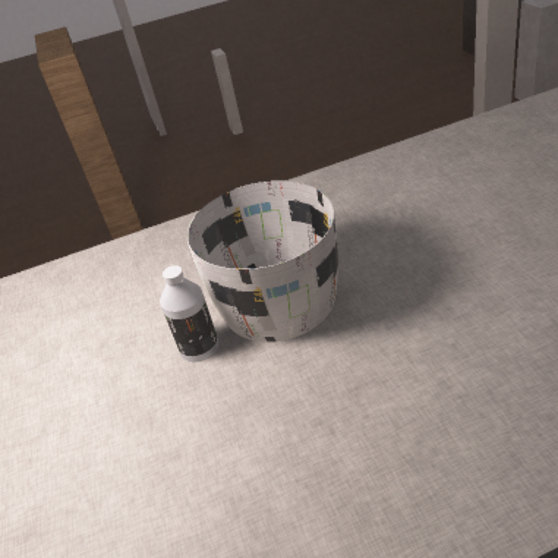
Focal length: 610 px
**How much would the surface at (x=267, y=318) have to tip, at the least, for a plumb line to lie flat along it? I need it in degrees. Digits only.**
7

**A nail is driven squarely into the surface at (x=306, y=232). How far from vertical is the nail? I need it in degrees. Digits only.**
83

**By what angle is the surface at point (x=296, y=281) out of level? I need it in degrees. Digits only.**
88

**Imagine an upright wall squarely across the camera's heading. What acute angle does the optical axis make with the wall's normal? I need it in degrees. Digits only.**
40

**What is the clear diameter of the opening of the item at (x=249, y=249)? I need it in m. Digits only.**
0.24

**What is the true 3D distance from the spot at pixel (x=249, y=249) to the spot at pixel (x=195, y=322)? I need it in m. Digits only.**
0.24

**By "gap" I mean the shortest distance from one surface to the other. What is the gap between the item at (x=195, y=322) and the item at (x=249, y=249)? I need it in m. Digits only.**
0.01

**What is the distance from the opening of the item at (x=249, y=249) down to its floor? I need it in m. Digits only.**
0.17

